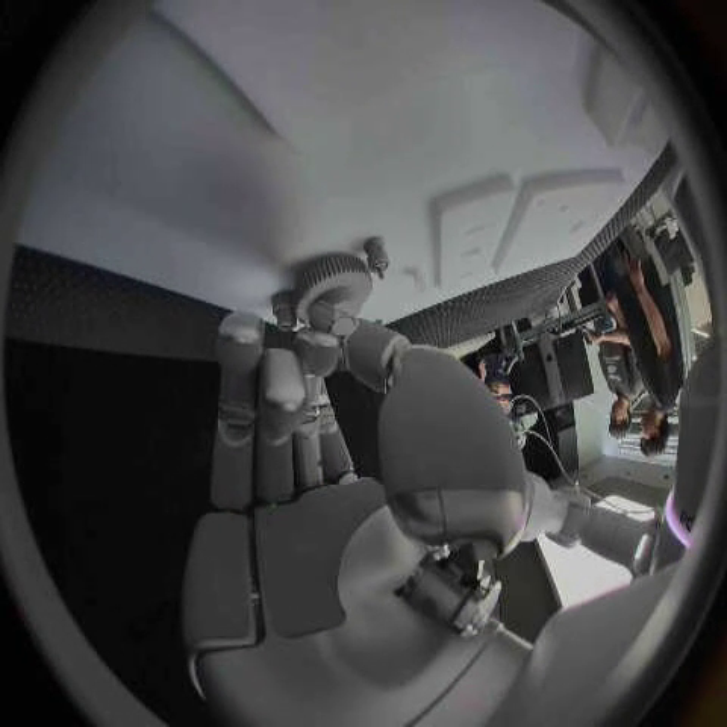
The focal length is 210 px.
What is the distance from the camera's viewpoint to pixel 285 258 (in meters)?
0.114

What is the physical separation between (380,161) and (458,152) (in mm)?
37

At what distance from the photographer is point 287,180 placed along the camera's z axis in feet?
0.229

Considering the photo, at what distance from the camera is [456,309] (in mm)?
305

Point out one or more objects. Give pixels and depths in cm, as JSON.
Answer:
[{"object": "small round toothed gear", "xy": [332, 280], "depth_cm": 12.2}]

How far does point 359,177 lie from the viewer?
0.255ft

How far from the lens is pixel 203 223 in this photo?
0.230 ft

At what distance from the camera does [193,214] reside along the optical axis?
6.3 cm

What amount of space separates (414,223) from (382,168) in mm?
44

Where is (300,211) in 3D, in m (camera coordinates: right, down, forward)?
(-0.028, -0.059, 0.087)

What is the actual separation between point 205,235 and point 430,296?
22.0 centimetres

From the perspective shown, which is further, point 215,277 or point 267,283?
point 267,283

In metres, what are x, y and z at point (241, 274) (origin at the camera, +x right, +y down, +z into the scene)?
(-0.074, -0.045, 0.113)

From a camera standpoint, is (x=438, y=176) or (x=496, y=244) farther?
(x=496, y=244)

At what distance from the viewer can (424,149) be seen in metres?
0.068

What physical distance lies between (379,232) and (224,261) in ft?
0.304

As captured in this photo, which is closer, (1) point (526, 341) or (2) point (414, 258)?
(2) point (414, 258)

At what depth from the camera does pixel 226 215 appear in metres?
0.073
